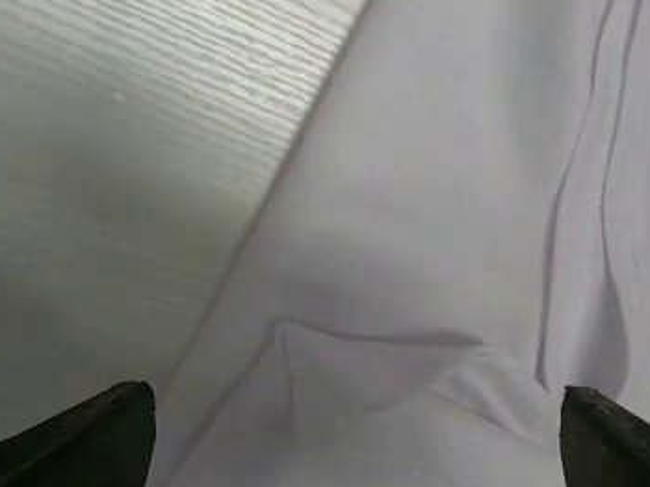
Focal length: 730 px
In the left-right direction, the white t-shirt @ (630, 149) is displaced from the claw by 9 cm right.
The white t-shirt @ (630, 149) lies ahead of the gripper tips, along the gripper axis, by 11 cm.
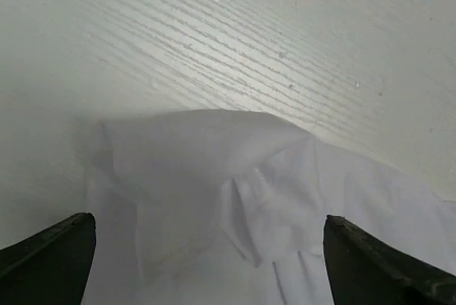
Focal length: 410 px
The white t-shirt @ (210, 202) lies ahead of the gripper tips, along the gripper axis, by 7 cm.
